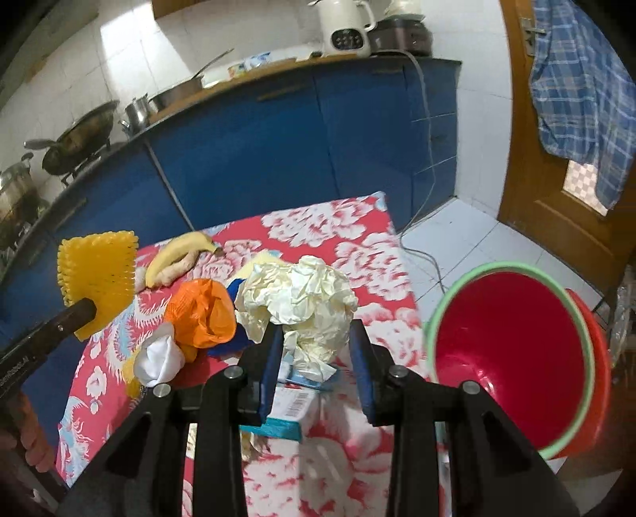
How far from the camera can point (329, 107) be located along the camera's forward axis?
24.17 inches

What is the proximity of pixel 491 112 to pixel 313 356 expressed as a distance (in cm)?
123.2

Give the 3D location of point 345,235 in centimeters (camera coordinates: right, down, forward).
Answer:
(4.1, -4.0, 34.0)

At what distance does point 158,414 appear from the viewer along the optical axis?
1.99 inches

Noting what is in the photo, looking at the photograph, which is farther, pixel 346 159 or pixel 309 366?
pixel 346 159

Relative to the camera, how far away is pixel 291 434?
13.9 cm

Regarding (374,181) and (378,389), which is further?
(374,181)

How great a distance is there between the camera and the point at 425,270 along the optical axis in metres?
0.94

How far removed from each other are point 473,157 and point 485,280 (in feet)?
3.53

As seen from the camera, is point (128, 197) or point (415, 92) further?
point (415, 92)

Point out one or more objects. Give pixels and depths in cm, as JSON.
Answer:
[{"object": "white wad", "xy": [159, 358], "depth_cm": 17.8}, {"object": "crumpled white paper ball", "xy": [302, 298], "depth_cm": 11.5}, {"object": "small carton", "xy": [290, 410], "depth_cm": 15.5}, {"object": "orange plastic bag", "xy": [203, 314], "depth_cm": 22.6}]

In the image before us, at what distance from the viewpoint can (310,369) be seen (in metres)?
0.11

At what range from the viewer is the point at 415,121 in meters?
0.79

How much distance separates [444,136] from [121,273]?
4.056 ft

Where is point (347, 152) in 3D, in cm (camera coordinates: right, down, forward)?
(10.1, -36.1, 73.0)

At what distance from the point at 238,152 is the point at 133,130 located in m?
0.55

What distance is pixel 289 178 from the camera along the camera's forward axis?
0.69 m

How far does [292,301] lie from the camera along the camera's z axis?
116 mm
